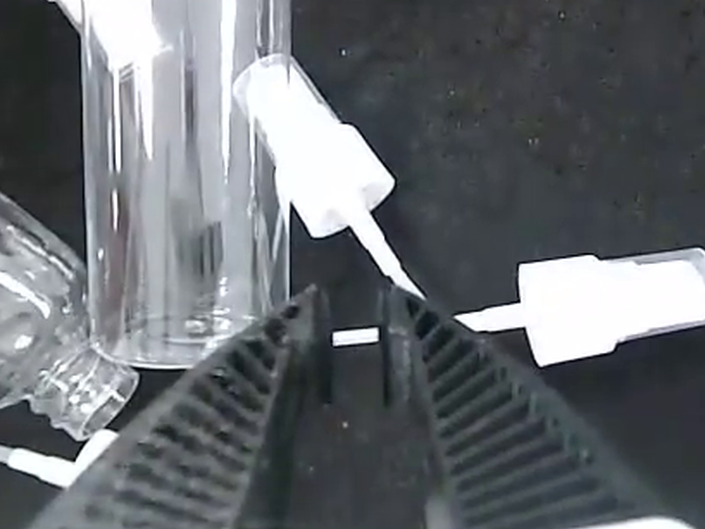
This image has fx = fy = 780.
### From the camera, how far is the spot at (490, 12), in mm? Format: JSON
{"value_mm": 197}

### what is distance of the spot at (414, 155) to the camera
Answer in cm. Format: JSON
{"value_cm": 19.4}

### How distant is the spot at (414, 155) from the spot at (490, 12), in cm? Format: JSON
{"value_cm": 4.3}

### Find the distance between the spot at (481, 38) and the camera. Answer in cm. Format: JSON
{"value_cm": 19.6}

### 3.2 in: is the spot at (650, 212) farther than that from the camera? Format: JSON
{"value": true}

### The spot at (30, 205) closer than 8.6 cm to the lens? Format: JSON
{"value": false}

